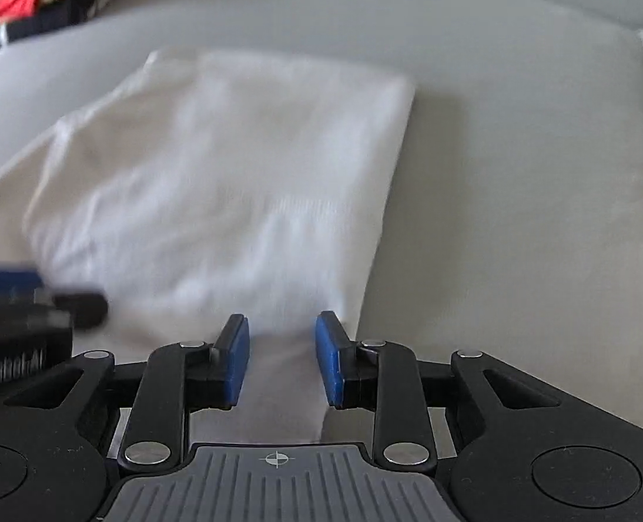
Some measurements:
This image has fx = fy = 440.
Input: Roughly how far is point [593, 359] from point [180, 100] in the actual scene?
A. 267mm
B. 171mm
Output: A. 267mm
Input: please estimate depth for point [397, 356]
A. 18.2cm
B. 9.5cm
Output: B. 9.5cm
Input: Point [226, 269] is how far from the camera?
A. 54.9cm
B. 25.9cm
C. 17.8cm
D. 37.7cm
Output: C. 17.8cm
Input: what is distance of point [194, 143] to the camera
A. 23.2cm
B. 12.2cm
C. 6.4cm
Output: A. 23.2cm
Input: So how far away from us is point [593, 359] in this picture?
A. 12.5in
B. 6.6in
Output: B. 6.6in
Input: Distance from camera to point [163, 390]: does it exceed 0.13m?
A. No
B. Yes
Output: A. No
